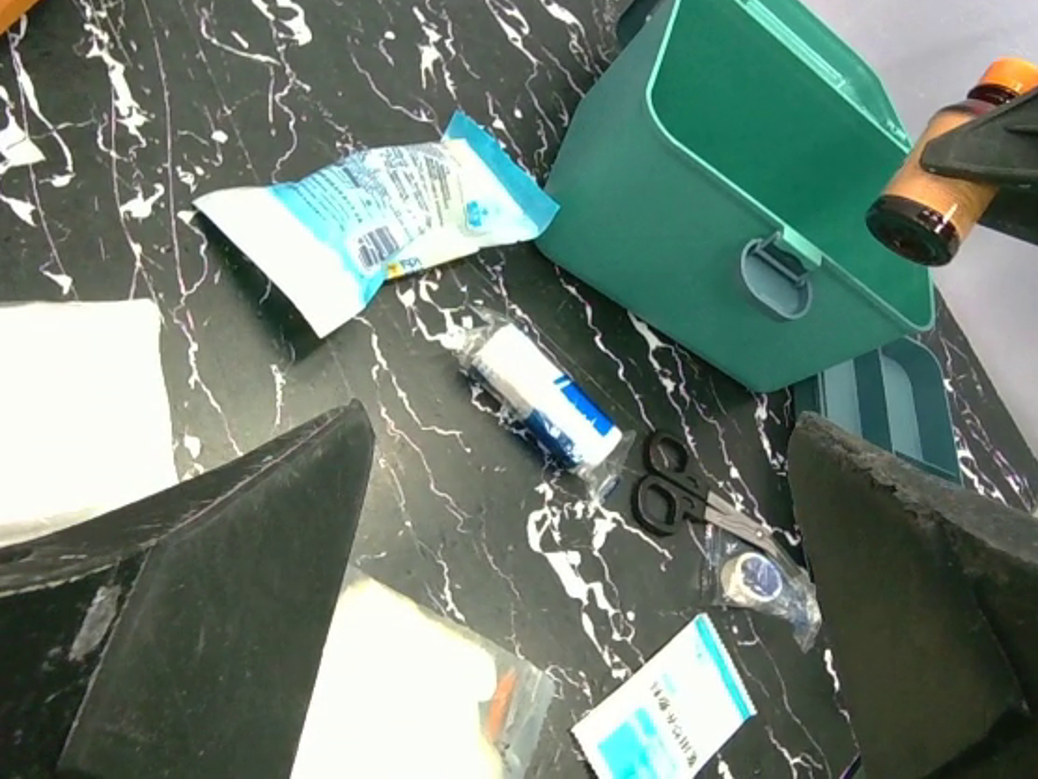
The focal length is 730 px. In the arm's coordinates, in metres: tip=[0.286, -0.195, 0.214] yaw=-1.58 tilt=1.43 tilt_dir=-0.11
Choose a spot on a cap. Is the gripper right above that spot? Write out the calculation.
Cap: at (1014, 73)
Spot straight below the gripper: (298, 586)
Gap right in the picture ≈ 0.220 m
Gap up in the picture ≈ 0.221 m
Picture right, in the arm's axes = (cos(yaw), sin(yaw)) = (cos(-1.58), sin(-1.58)) = (-0.009, -1.000)
Picture up, in the arm's axes = (-sin(yaw), cos(yaw)) = (1.000, -0.009)
Move = gap right × picture right + gap up × picture up = 0.220 × (-0.009, -1.000) + 0.221 × (1.000, -0.009) = (0.219, -0.222) m
New position = tip + move = (0.286, -0.195) + (0.219, -0.222) = (0.505, -0.417) m
Length of the move = √(0.219² + (-0.222)²) = 0.312 m
Lined up (within 0.02 m)? 0.312 ≥ 0.02, so no
